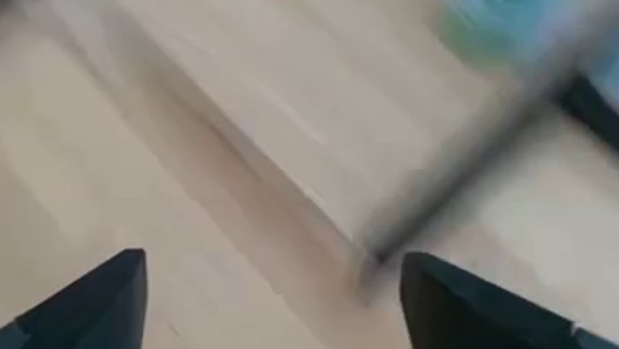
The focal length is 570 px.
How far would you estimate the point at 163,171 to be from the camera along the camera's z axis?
44.0 centimetres

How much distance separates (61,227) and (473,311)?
0.411 m

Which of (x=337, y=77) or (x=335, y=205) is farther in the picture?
(x=337, y=77)

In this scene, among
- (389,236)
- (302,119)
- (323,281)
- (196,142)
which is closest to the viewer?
(389,236)

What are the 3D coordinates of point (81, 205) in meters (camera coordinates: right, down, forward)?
(-0.186, 0.025, 0.434)

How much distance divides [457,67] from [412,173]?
0.061m

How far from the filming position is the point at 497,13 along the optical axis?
256 millimetres

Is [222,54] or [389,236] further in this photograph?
[222,54]

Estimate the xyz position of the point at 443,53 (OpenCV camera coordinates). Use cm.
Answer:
(6.6, -6.1, 29.4)

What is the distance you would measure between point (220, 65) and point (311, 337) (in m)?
0.204

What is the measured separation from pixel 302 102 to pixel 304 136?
2.0cm

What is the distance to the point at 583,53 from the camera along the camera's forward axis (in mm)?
283

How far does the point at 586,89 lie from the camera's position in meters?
0.431

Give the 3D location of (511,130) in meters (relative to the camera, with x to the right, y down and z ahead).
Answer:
(0.092, -0.021, 0.277)

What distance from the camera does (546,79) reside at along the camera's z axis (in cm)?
28.1

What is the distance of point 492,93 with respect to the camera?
0.932ft

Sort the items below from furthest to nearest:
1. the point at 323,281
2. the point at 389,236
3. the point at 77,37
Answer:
1. the point at 77,37
2. the point at 323,281
3. the point at 389,236

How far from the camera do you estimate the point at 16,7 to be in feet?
1.632

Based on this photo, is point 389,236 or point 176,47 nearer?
point 389,236

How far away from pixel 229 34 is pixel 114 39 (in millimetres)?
221

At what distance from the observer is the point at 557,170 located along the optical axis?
0.429m

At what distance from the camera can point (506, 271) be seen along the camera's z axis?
40.7 centimetres

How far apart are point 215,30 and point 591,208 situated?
0.288 metres
